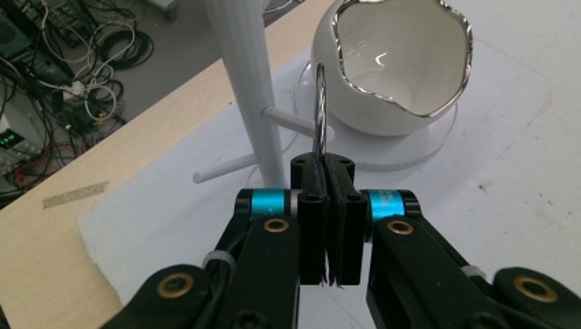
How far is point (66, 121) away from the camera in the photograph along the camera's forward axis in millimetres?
1095

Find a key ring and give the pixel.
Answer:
(318, 111)

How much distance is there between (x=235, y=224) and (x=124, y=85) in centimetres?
134.6

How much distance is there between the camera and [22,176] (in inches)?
41.59

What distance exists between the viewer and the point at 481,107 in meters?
0.32

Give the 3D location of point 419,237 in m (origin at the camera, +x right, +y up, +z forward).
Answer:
(0.029, -0.017, 0.067)

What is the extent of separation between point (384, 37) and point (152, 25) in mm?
1382

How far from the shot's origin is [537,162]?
0.29 metres

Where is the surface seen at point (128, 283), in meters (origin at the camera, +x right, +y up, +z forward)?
(-0.139, -0.102, 0.253)

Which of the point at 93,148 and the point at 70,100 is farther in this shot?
the point at 70,100

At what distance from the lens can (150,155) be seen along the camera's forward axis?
0.33 metres

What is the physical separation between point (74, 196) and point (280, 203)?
318 mm

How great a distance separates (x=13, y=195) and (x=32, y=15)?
685mm

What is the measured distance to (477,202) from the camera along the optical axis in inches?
10.68

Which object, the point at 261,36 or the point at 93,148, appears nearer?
the point at 261,36

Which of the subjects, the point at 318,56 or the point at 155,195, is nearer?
the point at 318,56

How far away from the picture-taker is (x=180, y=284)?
56mm

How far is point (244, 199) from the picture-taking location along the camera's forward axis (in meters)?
0.09
